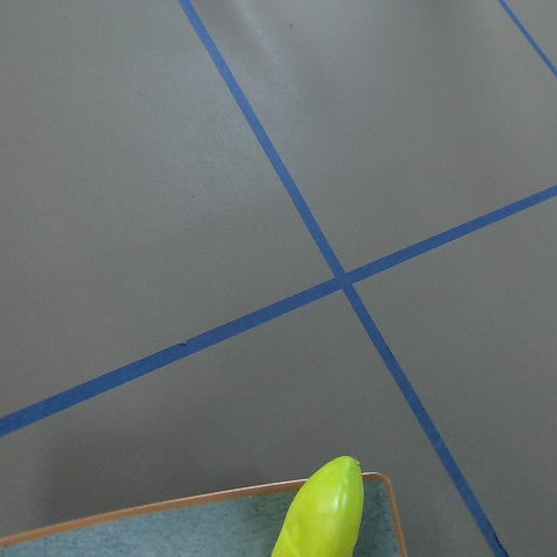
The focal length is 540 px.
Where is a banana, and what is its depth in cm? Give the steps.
Pixel: (325, 513)
Edge pixels: (294, 500), (359, 524)
Span in pixels = √((359 - 294)² + (524 - 500)²) = 69 px
True span ≈ 3.3 cm
Depth = focal length × true span / span in pixels = 540 × 3.3 / 69 = 25.8 cm
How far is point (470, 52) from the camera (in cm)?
58.9
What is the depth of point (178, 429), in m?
0.336
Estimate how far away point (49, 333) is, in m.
0.333
